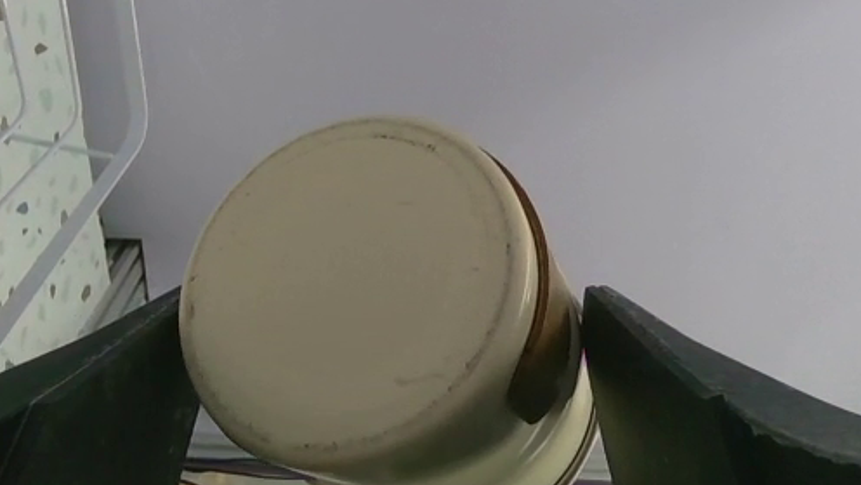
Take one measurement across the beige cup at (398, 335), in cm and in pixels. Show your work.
Actual span ≈ 5.9 cm
Endpoints: (326, 483), (487, 155)
Span in pixels = √((487 - 326)² + (483 - 155)²) = 365 px
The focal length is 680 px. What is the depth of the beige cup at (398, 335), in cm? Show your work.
Depth = focal length × actual span / span in pixels = 680 × 5.9 / 365 = 11.0 cm
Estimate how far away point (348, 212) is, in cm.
11.8
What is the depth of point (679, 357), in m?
0.097
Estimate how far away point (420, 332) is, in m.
0.106
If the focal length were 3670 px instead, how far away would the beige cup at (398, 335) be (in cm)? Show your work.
Depth = focal length × actual span / span in pixels = 3670 × 5.9 / 365 = 59.3 cm
